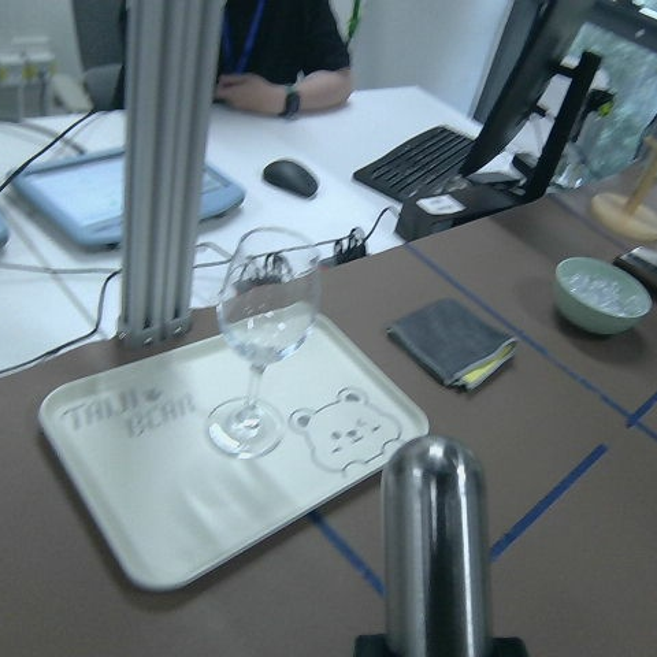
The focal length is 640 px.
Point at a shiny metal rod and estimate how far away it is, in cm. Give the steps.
Pixel: (438, 615)
Endpoints: (386, 548), (486, 545)
Size in the image = sqrt((486 - 386)^2 + (548 - 545)^2) = 100 px
Actual size ≈ 2.2 cm
Distance = focal length * actual size / size in the image = 640 * 2.2 / 100 = 14.1 cm
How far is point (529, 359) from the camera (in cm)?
79.8
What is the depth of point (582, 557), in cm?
57.9
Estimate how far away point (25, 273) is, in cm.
80.8
